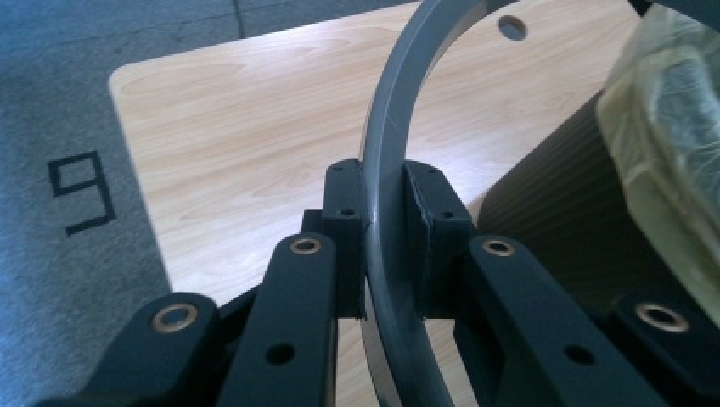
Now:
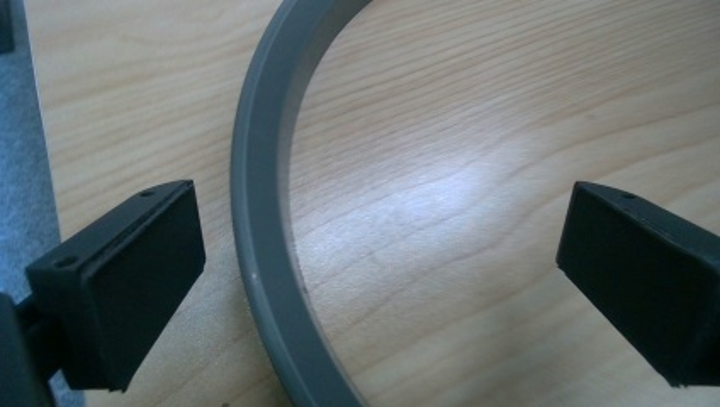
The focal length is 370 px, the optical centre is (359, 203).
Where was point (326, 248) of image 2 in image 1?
hidden
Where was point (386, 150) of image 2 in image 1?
hidden
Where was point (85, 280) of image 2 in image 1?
on the gripper
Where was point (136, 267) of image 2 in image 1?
on the gripper
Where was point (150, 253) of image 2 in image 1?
on the gripper
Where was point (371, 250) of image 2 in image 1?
hidden
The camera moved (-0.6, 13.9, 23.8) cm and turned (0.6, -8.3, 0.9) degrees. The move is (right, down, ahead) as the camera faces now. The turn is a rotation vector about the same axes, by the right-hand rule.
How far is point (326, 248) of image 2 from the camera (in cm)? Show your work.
Same point in image 1: hidden, so can't triangulate
Depth by eye ≈ 11.7 cm
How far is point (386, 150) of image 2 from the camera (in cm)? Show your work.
Same point in image 1: hidden, so can't triangulate
Depth by eye ≈ 12.9 cm
